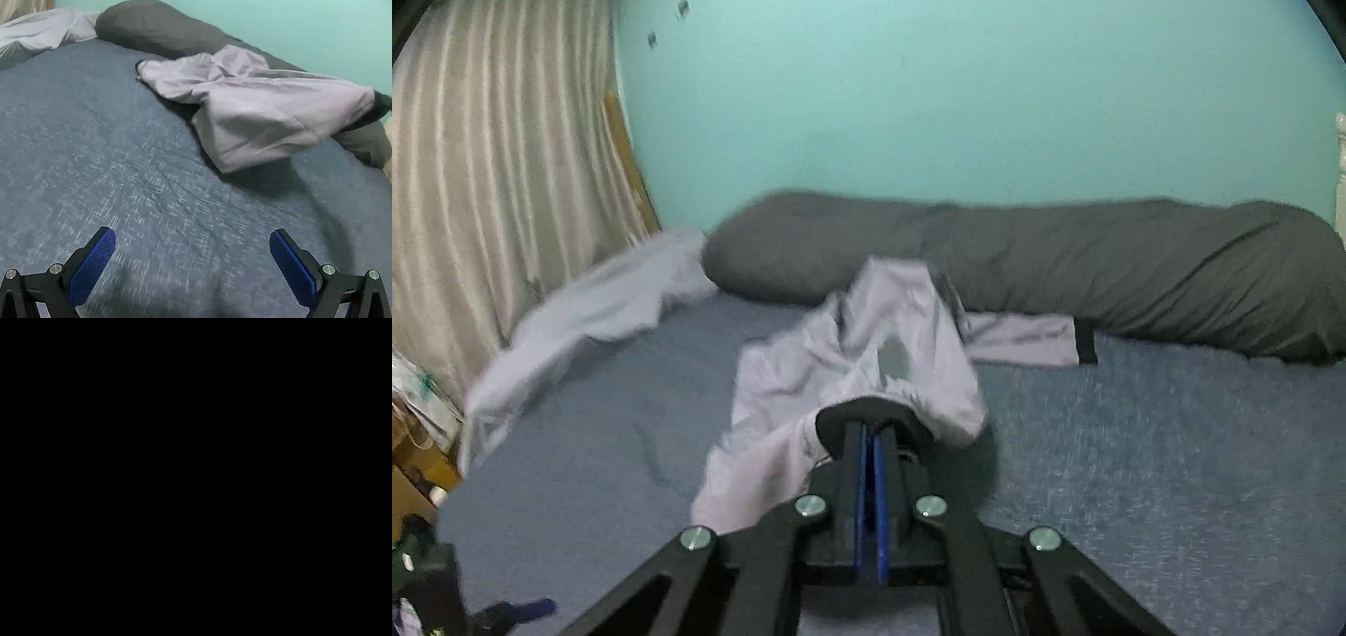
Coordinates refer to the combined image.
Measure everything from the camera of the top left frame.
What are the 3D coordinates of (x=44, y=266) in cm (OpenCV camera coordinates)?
(-16.6, 11.4, 12.8)

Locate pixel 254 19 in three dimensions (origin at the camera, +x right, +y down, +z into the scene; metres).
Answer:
(0.321, -0.768, 0.780)

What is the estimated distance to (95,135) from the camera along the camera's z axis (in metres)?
0.296

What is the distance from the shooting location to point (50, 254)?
0.142 meters

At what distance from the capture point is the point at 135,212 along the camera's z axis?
224 mm

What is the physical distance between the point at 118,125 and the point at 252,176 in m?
0.277

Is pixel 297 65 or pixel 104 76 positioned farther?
pixel 297 65

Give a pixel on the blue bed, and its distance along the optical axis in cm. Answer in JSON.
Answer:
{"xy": [100, 160], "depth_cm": 26.1}

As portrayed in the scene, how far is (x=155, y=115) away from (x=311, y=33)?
3.356 ft

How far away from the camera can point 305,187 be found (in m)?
0.405

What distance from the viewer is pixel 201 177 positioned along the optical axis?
310 millimetres

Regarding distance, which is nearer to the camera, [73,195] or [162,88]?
[73,195]

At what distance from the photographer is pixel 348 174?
0.580 metres

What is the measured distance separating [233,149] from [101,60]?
1.838 ft

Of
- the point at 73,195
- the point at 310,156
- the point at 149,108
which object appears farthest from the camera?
the point at 310,156

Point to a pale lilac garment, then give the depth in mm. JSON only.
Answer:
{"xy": [259, 108], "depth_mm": 259}

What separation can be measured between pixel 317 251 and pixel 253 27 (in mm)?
1048

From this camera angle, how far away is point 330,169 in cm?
53.8

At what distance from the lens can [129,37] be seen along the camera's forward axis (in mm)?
665
